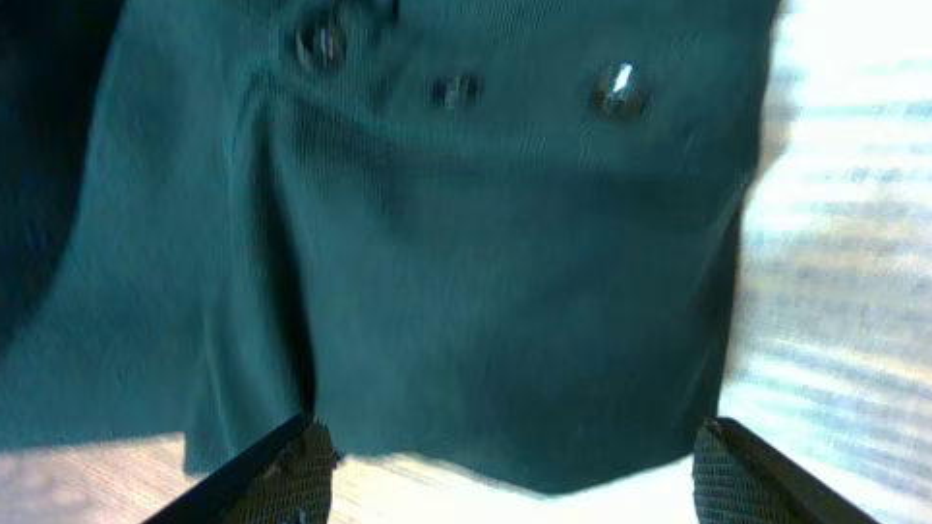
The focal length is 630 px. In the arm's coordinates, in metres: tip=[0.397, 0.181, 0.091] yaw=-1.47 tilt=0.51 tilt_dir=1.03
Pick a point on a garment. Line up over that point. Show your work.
Garment: at (358, 142)
Going straight down, the gripper lands at: (639, 310)
Error right in the picture: about -0.092 m
Error up in the picture: about 0.045 m
Picture right, in the arm's axes = (cos(yaw), sin(yaw)) = (cos(-1.47), sin(-1.47)) = (0.101, -0.995)
Picture up, in the arm's axes = (-sin(yaw), cos(yaw)) = (0.995, 0.101)
Move = error right * picture right + error up * picture up = -0.092 * (0.101, -0.995) + 0.045 * (0.995, 0.101) = (0.035, 0.096) m
Target = tip + move = (0.397, 0.181) + (0.035, 0.096) = (0.432, 0.277) m
Distance to move = sqrt(0.035^2 + 0.096^2) = 0.102 m
Already lined up (within 0.02 m)? 0.102 >= 0.02, so no
